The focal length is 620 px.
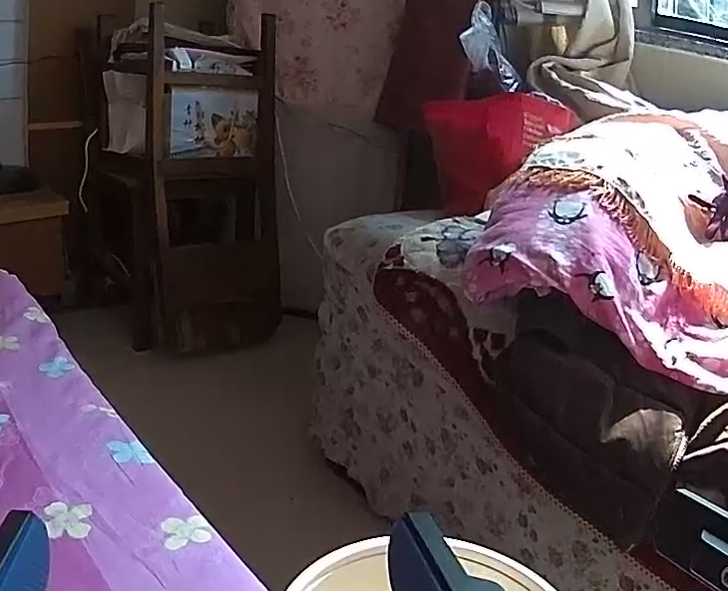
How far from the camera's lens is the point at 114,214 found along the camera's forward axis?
64.74 inches

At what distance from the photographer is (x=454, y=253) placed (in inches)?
34.63

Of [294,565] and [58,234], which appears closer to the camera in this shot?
[294,565]

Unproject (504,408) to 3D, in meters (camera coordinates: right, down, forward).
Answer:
(0.182, 0.137, 0.758)

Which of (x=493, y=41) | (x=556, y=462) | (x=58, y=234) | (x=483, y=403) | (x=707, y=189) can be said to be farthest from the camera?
(x=58, y=234)

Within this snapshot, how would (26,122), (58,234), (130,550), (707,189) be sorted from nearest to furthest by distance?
(130,550) < (707,189) < (58,234) < (26,122)

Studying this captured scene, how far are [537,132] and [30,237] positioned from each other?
1.203 metres

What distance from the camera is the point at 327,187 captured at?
5.833ft

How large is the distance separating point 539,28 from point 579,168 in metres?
1.011

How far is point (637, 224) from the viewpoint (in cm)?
75.6

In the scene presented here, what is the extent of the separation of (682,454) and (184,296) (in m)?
1.208

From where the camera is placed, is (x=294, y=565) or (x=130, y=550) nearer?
(x=130, y=550)

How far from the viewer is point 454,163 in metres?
1.133

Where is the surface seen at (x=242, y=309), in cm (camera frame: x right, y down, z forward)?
(-32.5, 3.7, 163.0)

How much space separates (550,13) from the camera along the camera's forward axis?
1.444 metres

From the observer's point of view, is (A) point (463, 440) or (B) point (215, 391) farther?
(B) point (215, 391)

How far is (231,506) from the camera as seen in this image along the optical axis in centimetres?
103.4

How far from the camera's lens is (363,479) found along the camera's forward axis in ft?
3.555

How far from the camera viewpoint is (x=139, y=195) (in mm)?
1433

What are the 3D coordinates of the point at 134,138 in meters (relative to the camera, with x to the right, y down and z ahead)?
(-0.582, -0.426, 1.491)

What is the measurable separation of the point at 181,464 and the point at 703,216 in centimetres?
104.3

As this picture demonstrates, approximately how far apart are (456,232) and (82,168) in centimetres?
126.5

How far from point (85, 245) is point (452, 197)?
1.161 meters
